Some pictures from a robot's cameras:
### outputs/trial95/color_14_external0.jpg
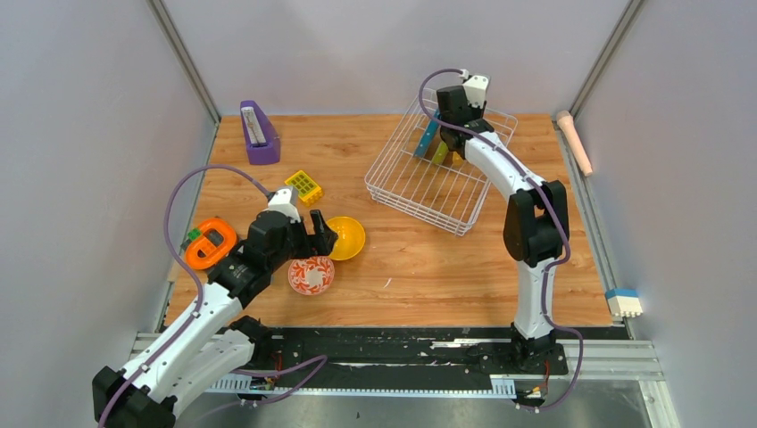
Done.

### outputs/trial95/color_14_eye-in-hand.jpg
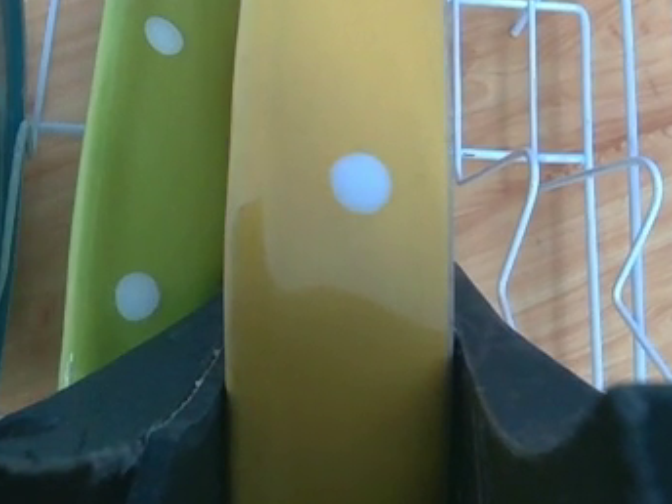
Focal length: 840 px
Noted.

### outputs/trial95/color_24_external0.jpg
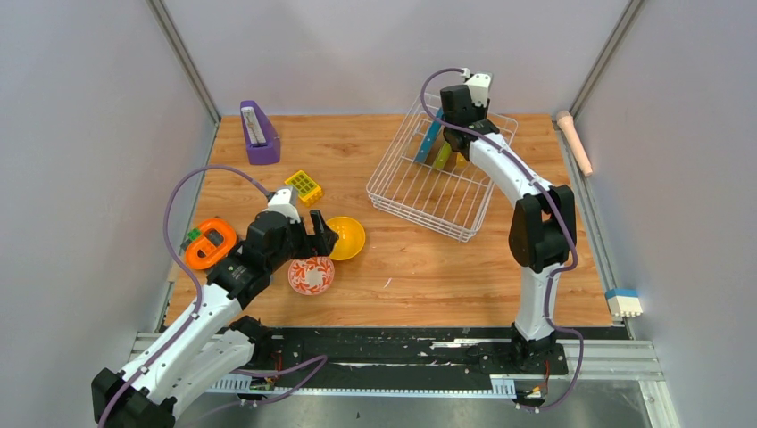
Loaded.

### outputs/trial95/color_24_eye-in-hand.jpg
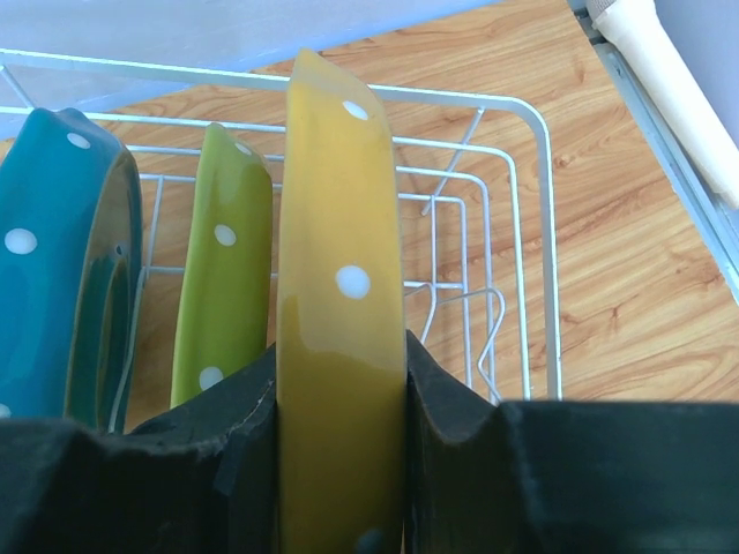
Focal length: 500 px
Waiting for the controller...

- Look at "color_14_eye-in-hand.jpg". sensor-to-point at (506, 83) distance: 33 cm
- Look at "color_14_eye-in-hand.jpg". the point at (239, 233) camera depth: 9 cm
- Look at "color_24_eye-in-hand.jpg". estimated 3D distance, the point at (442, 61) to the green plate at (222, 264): 32 cm
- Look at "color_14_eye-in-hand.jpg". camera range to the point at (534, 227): 33 cm
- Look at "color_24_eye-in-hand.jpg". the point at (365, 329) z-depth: 10 cm
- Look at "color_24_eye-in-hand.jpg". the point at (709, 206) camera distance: 42 cm
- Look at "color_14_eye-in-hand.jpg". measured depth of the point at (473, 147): 33 cm
